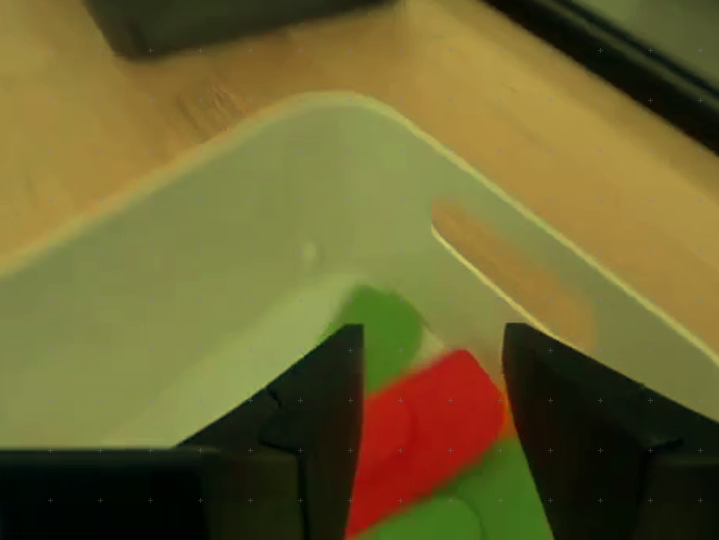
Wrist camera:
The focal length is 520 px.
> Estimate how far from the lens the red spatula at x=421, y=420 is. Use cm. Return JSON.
{"result_cm": 15}
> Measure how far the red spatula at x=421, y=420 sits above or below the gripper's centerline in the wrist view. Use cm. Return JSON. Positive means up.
{"up_cm": -4}
